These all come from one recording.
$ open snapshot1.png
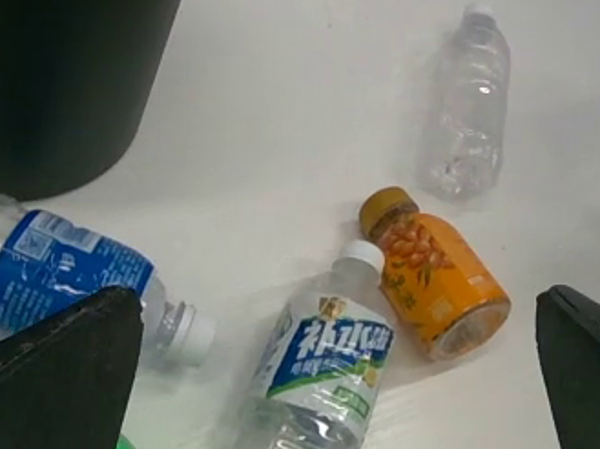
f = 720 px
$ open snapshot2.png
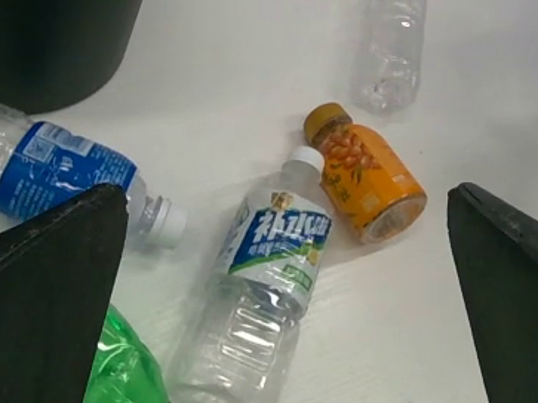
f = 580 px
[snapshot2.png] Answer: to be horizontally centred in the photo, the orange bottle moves left.
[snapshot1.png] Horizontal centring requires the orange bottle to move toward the left.
